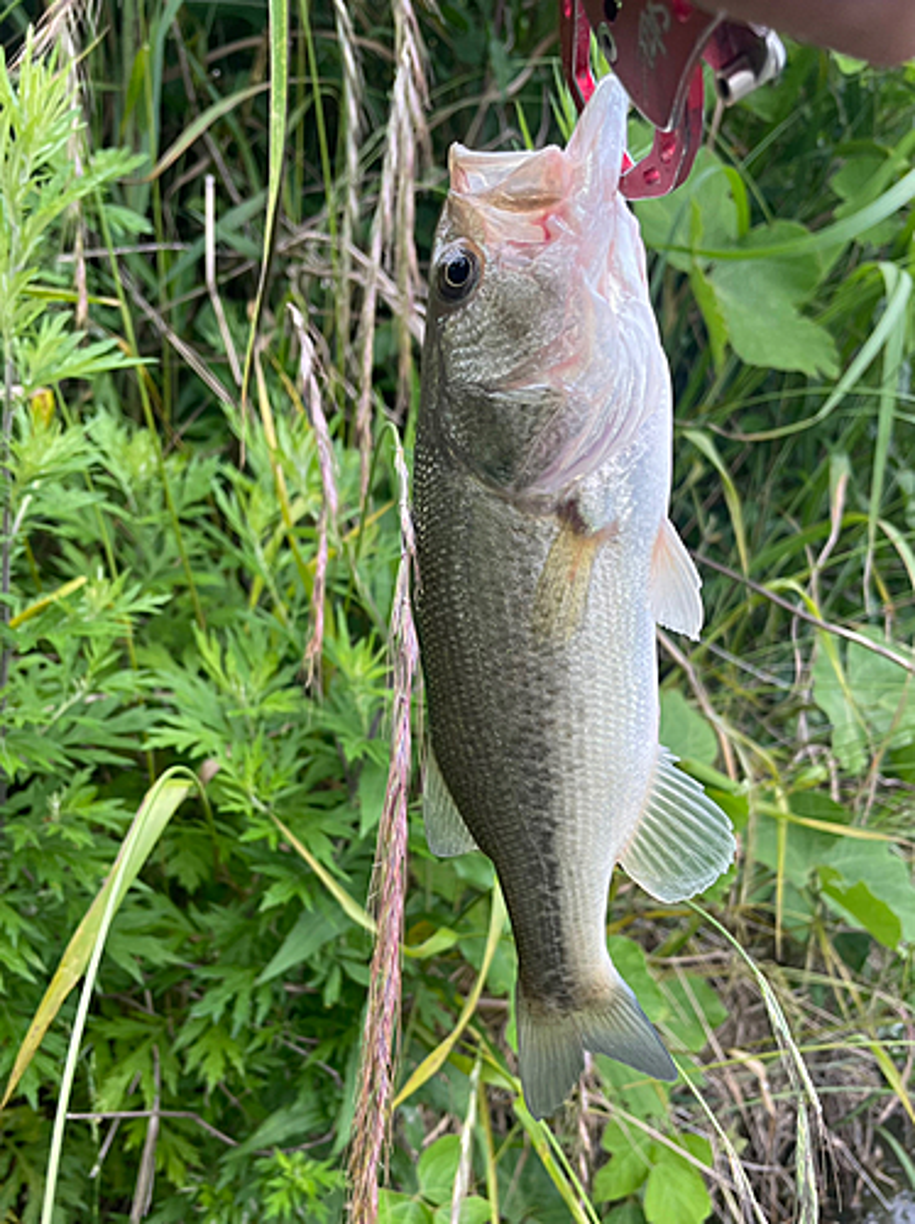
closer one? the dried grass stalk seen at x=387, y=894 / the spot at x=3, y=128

Of the spot at x=3, y=128 and the dried grass stalk seen at x=387, y=894, the one nearer the lens is the dried grass stalk seen at x=387, y=894.

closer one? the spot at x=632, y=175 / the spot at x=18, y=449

Of the spot at x=18, y=449 and the spot at x=632, y=175, the one nearer the lens is the spot at x=632, y=175.

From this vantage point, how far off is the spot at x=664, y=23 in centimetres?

Along the camera's viewing axis, the spot at x=664, y=23 is 45 centimeters out.

